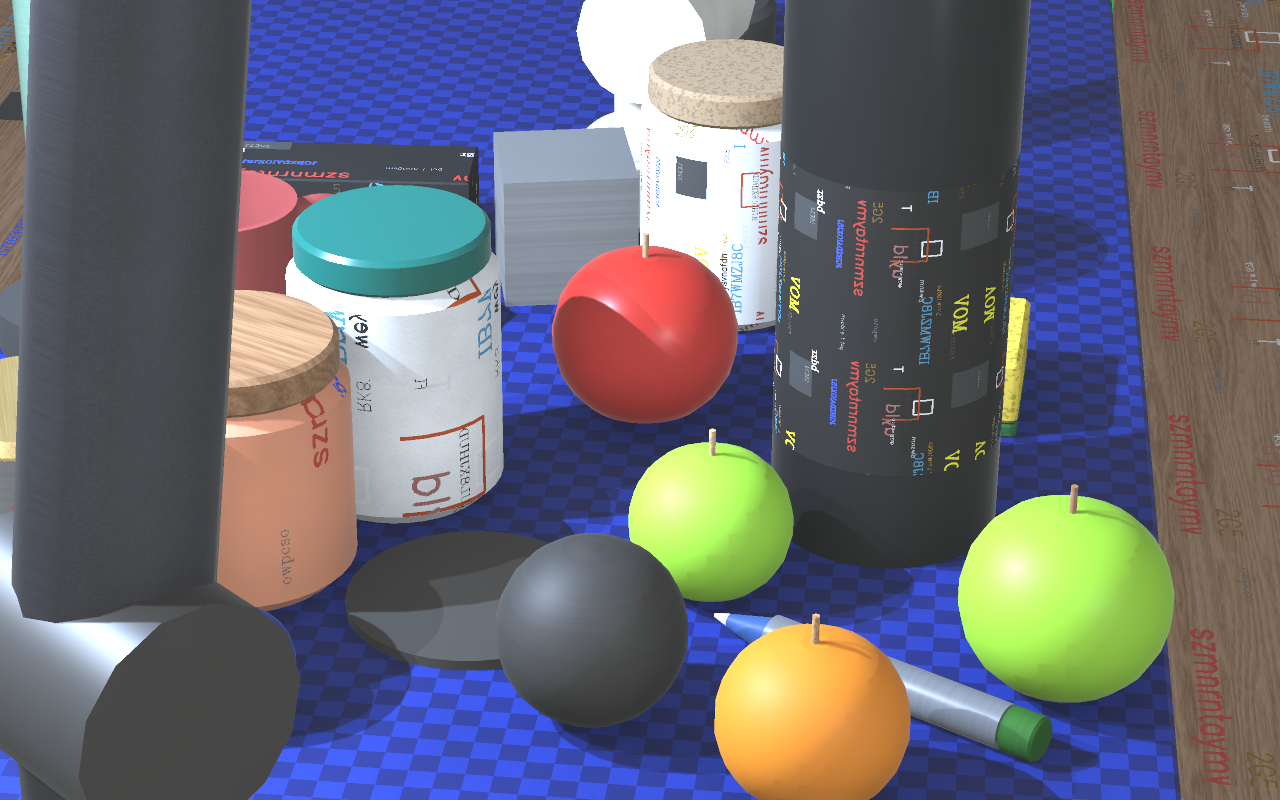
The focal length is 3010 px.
To fit around the ball at column 591, row 630, the fingers should spread 0.2 ft.
From the camera's viewpoint, the farther of the ball at column 591, row 630 and the jar at column 717, row 165 is the jar.
Along the camera's viewing axis, the block at column 560, row 206 is 4.3 ft out.
The real-world distance between the jar at column 717, row 165 and the block at column 560, row 206 is approximately 0.3 ft.
